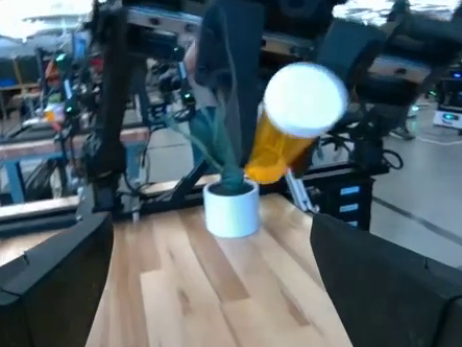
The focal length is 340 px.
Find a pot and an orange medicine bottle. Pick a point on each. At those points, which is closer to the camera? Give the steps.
Pot: at (232, 210), depth ~ 56.4 cm
Orange medicine bottle: at (306, 96), depth ~ 14.0 cm
Comparison: 14.0 < 56.4
Answer: orange medicine bottle
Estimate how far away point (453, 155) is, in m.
3.548
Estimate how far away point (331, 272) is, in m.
0.095
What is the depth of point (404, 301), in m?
0.069
